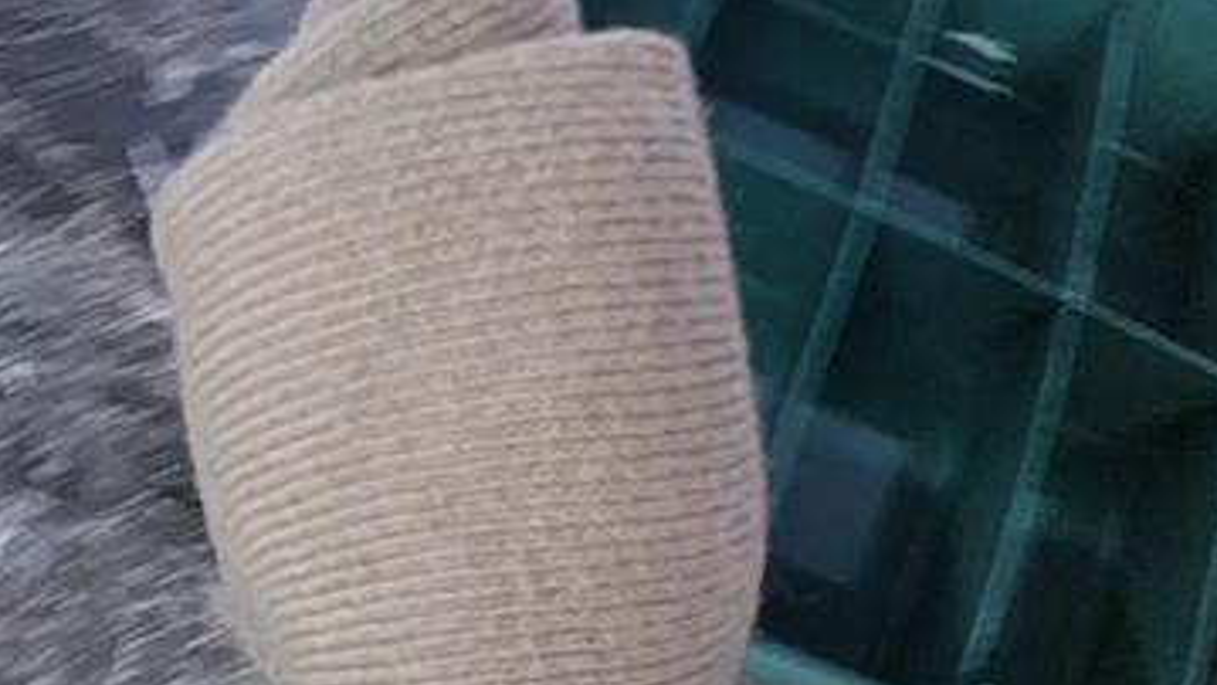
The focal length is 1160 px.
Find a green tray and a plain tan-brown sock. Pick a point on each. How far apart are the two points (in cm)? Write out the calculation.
Green tray: at (954, 133), depth ≈ 36.1 cm
Plain tan-brown sock: at (449, 266), depth ≈ 6.1 cm
Offset in the image plane ≈ 16.5 cm
Depth offset = 36.1 - 6.1 = 30.0 cm
Straight-line distance = sqrt(offset in the image plane^2 + depth offset^2) = sqrt(16.5^2 + 30.0^2) = 34.2 cm
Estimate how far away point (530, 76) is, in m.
0.061
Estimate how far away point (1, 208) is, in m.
0.348
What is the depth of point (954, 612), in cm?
25.9
